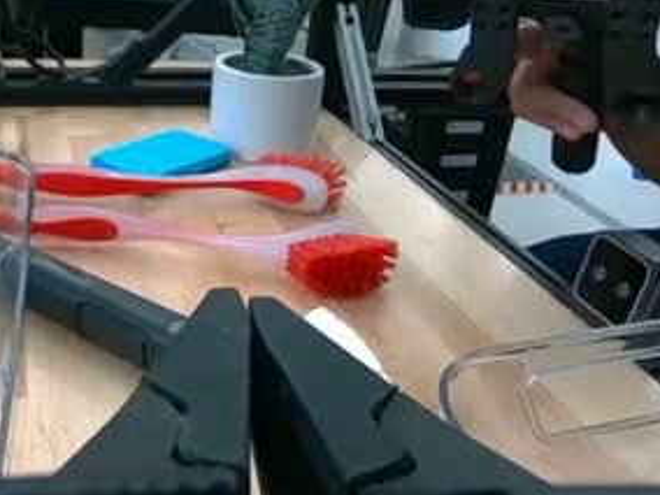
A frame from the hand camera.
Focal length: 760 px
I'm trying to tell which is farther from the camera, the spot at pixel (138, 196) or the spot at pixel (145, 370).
the spot at pixel (138, 196)

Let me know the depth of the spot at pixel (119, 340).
Its depth is about 0.374 m.

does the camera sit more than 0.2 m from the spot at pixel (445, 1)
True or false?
true

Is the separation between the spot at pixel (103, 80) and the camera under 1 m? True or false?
true

